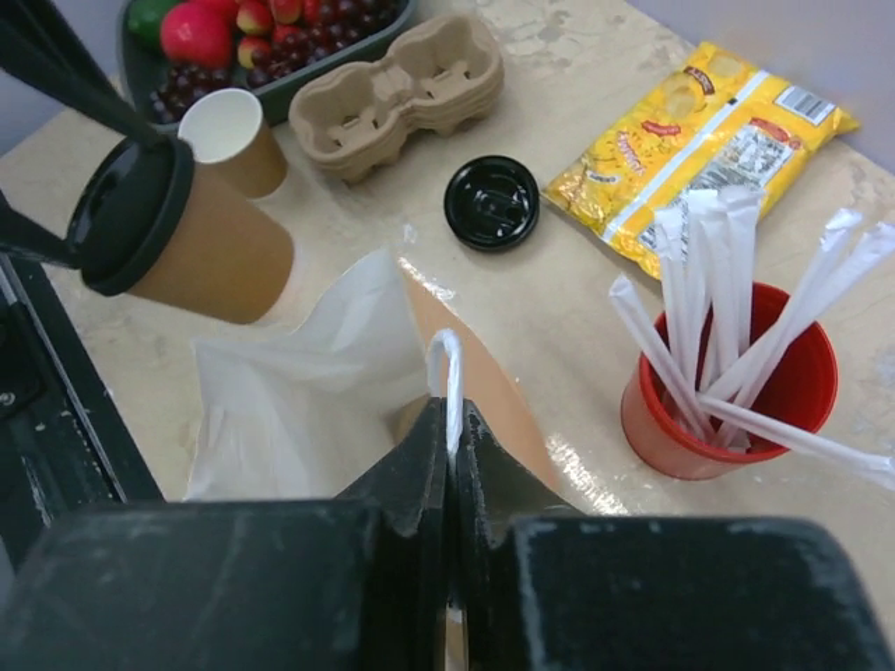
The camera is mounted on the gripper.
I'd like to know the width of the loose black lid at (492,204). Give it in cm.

8.9 centimeters

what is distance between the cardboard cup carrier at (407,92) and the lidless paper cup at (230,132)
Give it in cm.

18.0 centimeters

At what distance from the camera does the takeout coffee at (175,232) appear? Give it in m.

0.256 meters

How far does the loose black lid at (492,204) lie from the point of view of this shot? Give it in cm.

52.8 centimeters

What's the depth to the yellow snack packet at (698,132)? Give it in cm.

50.1 centimeters

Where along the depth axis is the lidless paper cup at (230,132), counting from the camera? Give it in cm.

53.9 centimeters

